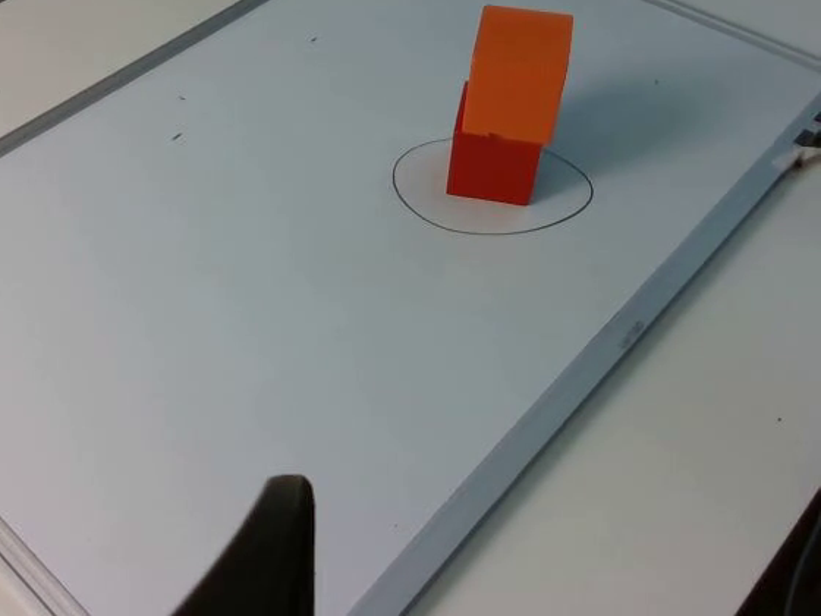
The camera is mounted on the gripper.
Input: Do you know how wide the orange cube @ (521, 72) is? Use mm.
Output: 51 mm
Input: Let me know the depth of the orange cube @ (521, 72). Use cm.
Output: 46.7 cm
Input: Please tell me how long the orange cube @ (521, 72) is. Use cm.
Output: 10.9 cm
